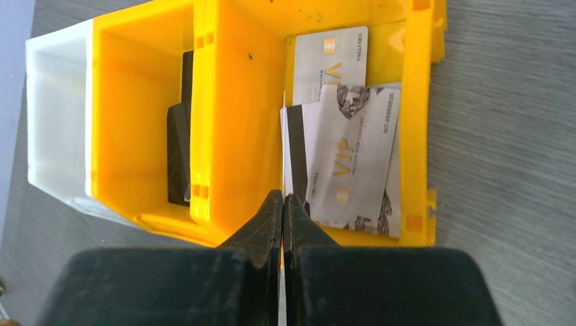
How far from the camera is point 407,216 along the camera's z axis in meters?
0.143

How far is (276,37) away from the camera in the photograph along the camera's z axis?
8.32 inches

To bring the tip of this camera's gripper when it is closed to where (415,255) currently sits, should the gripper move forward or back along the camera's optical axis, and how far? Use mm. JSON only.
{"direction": "back", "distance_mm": 116}

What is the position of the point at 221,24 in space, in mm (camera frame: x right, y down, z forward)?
(-39, -81, 170)

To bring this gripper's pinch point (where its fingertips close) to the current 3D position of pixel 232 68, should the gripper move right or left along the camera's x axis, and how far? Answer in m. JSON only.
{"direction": "left", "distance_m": 0.032}

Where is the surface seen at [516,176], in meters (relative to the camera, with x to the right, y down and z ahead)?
(0.128, 0.007, 0.164)

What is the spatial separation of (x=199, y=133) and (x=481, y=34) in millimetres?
175

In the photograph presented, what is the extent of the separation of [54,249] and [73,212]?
0.289 feet

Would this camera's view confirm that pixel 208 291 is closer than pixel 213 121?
Yes

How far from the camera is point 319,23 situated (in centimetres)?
19.6

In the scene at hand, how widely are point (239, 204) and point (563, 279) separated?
0.185m

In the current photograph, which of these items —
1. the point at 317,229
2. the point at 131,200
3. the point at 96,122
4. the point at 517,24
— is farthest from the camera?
the point at 131,200

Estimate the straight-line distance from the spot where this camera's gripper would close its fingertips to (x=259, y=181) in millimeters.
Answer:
61

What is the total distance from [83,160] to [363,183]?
12.06 inches

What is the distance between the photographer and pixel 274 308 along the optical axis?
0.067m

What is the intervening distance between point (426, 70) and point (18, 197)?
2.117ft

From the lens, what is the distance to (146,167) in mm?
262

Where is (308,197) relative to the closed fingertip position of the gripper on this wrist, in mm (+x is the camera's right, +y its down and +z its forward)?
(16, 7, 65)

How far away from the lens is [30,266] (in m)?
0.482

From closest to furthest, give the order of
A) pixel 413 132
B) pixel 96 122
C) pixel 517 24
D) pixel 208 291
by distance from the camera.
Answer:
pixel 208 291 < pixel 413 132 < pixel 517 24 < pixel 96 122

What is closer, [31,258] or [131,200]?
[131,200]

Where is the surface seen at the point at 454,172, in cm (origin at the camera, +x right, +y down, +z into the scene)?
(10.1, 0.5, 17.8)

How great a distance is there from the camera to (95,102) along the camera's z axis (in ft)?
0.741

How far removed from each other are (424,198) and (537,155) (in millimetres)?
77

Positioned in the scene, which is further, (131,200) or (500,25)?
(131,200)

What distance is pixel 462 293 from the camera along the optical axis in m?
0.031

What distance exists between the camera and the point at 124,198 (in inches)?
9.72
